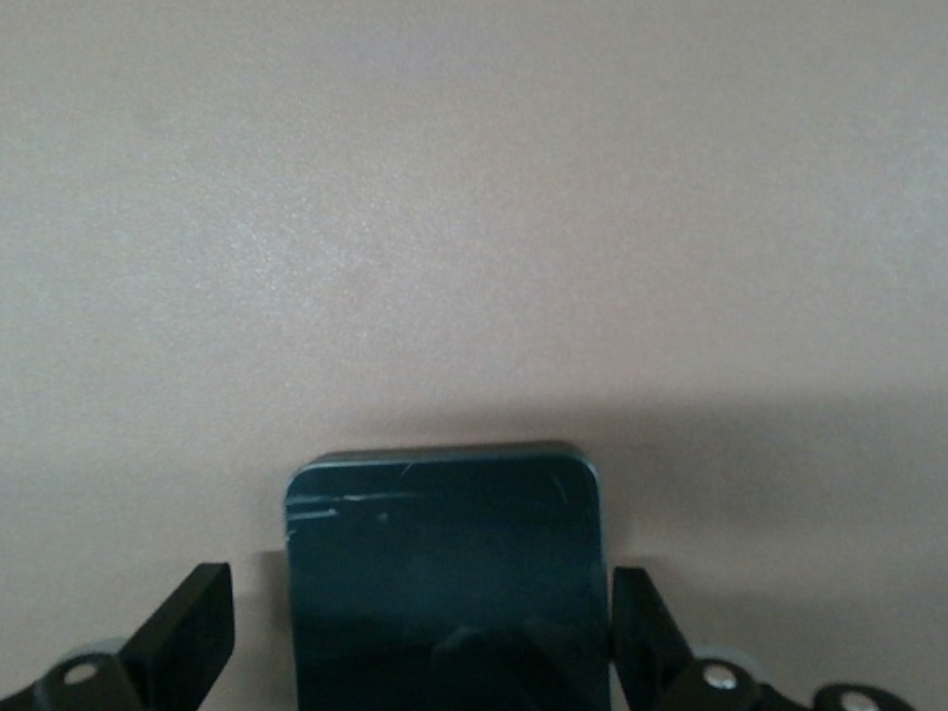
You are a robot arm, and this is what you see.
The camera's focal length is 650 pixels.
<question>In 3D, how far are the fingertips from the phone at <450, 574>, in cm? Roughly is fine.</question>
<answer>2</answer>
